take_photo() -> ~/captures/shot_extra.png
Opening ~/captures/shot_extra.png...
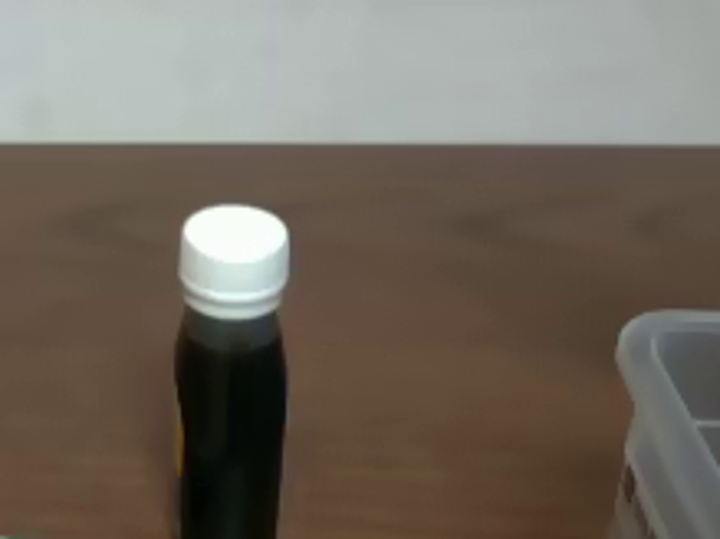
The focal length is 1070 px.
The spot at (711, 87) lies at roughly 64.9 centimetres from the camera.
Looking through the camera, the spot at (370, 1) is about 59.0 centimetres away.
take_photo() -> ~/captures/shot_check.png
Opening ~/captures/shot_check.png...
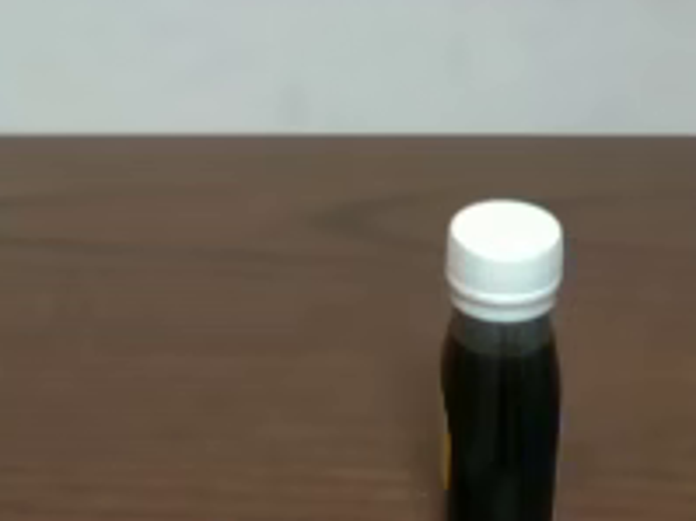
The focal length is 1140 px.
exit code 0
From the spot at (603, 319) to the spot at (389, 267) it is 9.8 centimetres.
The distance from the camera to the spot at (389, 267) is 49.8 centimetres.
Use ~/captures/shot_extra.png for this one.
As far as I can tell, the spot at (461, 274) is 51.0 centimetres from the camera.
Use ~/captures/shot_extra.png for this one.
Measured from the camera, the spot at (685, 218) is 58.3 centimetres away.
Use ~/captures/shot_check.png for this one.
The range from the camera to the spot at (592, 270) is 48.9 centimetres.
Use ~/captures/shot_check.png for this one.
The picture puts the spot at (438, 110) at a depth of 61.3 centimetres.
